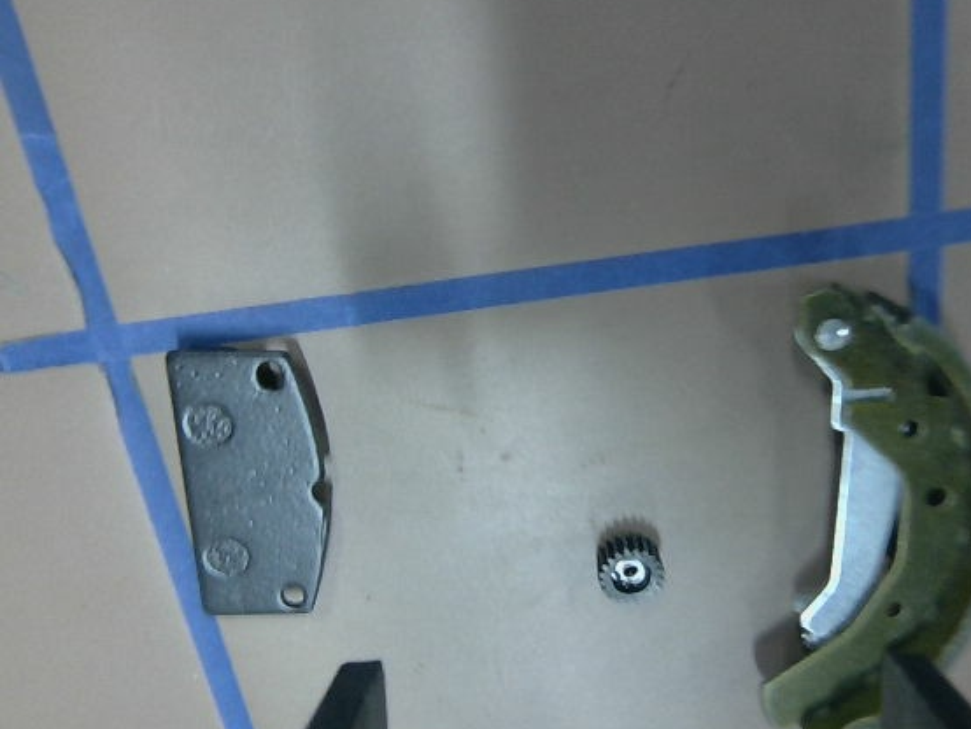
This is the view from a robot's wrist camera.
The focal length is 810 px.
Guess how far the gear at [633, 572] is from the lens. 270 mm.
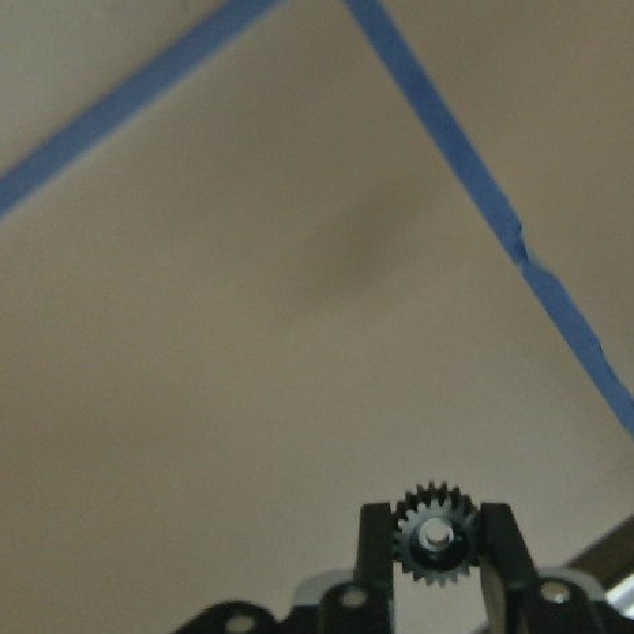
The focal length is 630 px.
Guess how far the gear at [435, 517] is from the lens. 141 mm.
